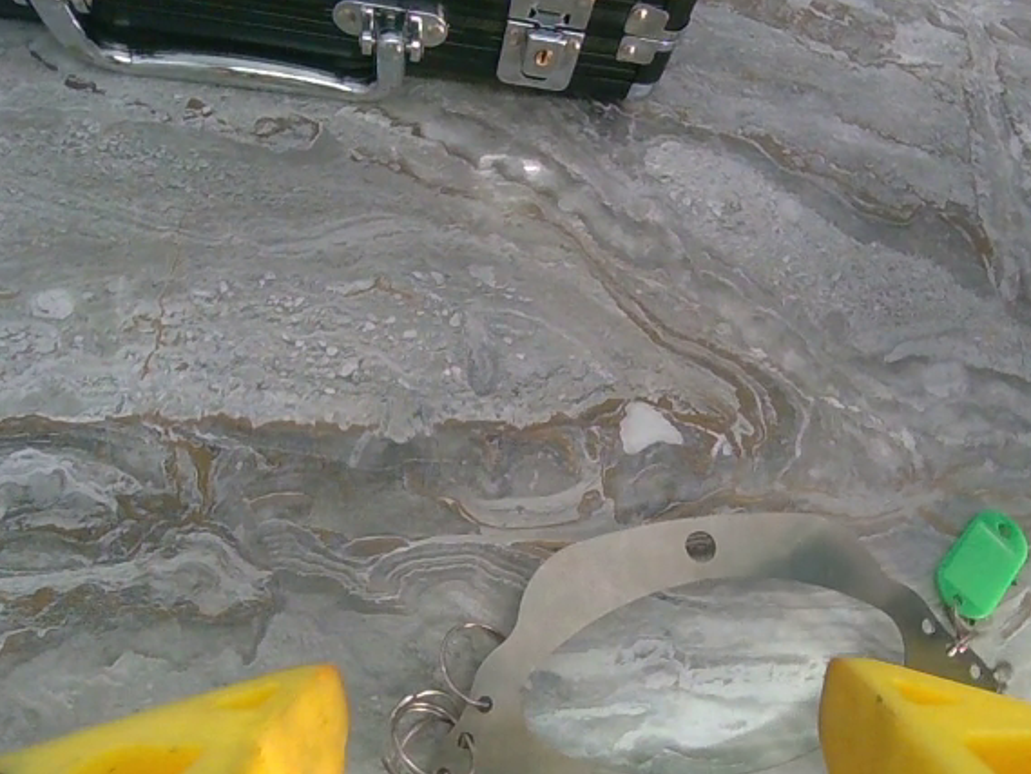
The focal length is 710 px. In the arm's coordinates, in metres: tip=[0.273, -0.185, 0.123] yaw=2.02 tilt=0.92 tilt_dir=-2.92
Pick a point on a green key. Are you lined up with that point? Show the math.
Green key: at (982, 561)
Spot straight below the gripper: (465, 735)
Gap right in the image ≈ 0.176 m
Gap up in the image ≈ 0.056 m
Image right, in the arm's axes = (cos(yaw), sin(yaw)) = (cos(2.02), sin(2.02)) = (-0.434, 0.901)
Image up, in the arm's axes = (-sin(yaw), cos(yaw)) = (-0.901, -0.434)
Move = gap right × image right + gap up × image up = 0.176 × (-0.434, 0.901) + 0.056 × (-0.901, -0.434) = (-0.127, 0.134) m
Target = tip + move = (0.273, -0.185) + (-0.127, 0.134) = (0.146, -0.051) m
Distance to move = √((-0.127)² + 0.134²) = 0.185 m
Lined up (within 0.02 m)? 0.185 ≥ 0.02, so no
